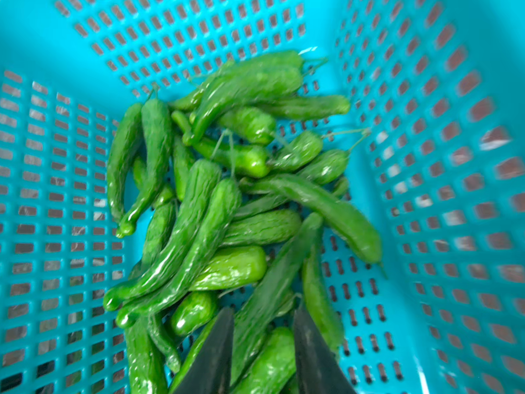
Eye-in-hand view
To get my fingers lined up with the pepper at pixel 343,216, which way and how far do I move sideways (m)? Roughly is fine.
Right: 0.05 metres
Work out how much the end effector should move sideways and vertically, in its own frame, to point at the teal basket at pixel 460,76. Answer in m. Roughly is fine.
Right: 0.08 metres, then up: 0.09 metres
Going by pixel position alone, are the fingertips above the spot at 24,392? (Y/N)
Y
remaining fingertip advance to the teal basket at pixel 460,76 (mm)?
36 millimetres
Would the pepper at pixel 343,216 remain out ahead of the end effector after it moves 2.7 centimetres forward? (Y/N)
Y
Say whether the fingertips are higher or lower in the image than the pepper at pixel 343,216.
Lower
